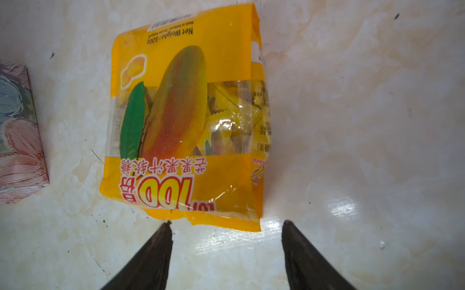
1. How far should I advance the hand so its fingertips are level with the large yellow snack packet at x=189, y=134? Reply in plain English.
Ignoring sideways offset, the large yellow snack packet at x=189, y=134 is ahead of the fingertips along the approach axis by 44 millimetres.
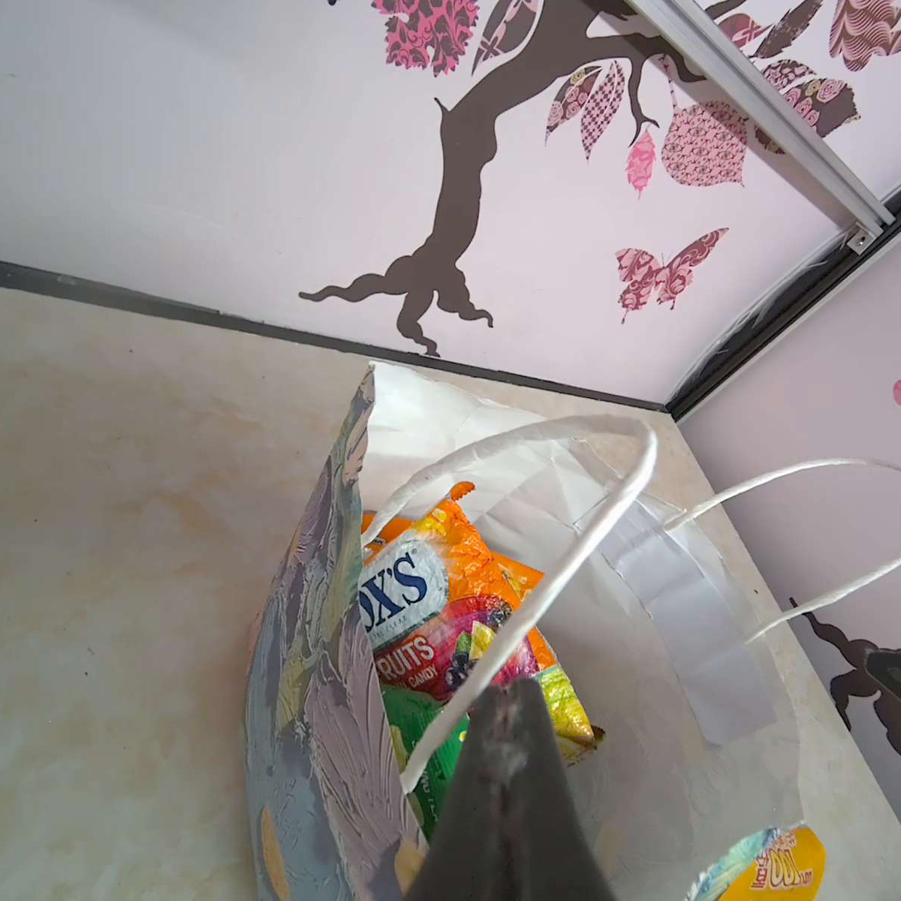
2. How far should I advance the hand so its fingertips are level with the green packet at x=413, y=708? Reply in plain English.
Ignoring sideways offset, the green packet at x=413, y=708 is ahead of the fingertips along the approach axis by 68 millimetres.
